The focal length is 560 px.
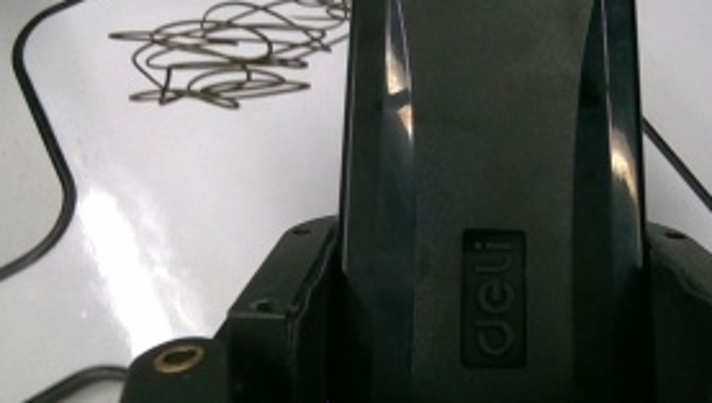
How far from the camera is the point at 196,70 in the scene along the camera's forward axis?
0.623ft

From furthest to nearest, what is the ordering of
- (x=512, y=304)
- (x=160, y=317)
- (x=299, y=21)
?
1. (x=299, y=21)
2. (x=160, y=317)
3. (x=512, y=304)

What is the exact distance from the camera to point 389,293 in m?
0.077

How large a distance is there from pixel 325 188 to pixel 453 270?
96mm

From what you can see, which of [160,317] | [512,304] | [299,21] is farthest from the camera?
[299,21]

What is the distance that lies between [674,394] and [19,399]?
6.33 inches

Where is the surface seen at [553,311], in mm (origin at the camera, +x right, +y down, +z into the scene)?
(27, 15, 74)

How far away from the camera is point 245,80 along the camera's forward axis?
0.186 meters

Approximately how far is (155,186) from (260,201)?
3.3 cm

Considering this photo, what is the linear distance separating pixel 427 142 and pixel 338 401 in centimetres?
3.8

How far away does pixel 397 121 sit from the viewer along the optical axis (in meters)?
0.080

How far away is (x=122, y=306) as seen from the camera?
0.537 feet

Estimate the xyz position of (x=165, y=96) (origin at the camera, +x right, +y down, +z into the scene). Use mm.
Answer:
(-60, -34, 188)

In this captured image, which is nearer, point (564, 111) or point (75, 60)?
point (564, 111)

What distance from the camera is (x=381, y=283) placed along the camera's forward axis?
0.077 m

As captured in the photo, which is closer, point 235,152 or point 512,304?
point 512,304

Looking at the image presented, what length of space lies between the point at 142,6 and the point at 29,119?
0.052 metres

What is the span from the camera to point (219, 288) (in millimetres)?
162

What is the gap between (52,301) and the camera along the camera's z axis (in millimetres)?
167

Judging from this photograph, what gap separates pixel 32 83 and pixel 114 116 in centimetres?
3.2

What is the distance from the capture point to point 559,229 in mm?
75

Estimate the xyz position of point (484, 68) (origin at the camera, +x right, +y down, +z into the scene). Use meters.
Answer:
(0.019, -0.019, 0.079)
